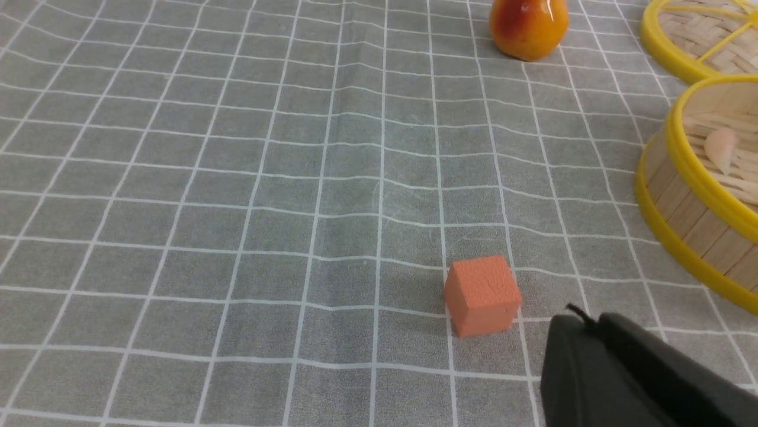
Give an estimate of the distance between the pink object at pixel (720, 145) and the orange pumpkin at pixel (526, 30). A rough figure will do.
~20 cm
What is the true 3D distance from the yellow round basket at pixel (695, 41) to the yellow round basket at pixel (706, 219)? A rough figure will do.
roughly 30 cm
